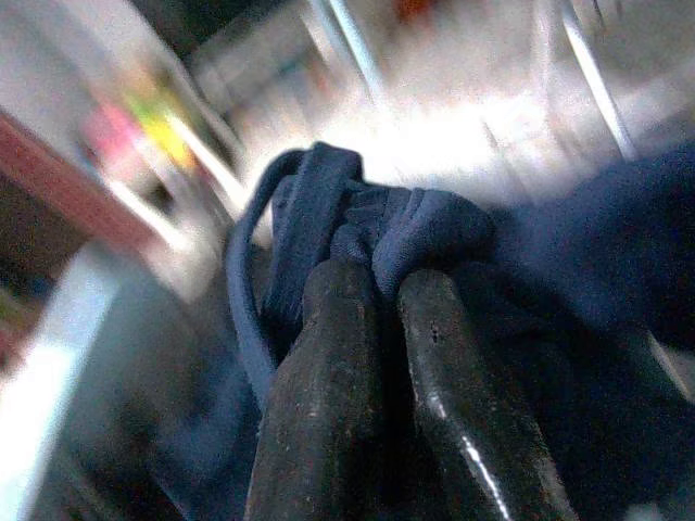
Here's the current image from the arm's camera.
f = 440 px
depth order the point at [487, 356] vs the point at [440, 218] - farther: The point at [440, 218]
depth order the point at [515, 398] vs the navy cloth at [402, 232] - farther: The navy cloth at [402, 232]
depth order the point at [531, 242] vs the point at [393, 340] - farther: The point at [531, 242]
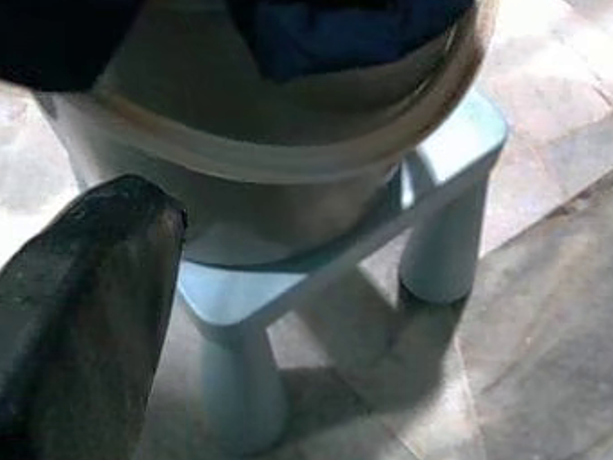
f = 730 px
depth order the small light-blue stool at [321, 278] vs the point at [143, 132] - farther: The small light-blue stool at [321, 278]
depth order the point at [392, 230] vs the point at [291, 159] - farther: The point at [392, 230]
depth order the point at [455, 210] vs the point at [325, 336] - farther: The point at [325, 336]
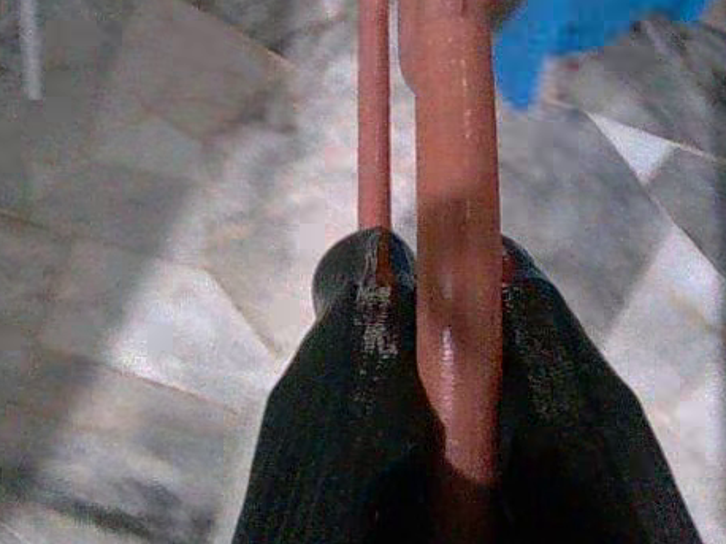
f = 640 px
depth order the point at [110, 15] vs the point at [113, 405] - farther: The point at [110, 15]
